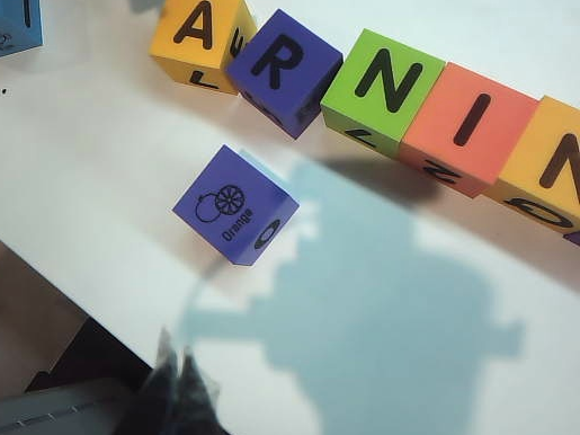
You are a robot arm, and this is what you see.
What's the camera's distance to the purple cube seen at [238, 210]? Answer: 0.306 m
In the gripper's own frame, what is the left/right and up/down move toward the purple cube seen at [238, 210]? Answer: right: 0.012 m, then down: 0.099 m
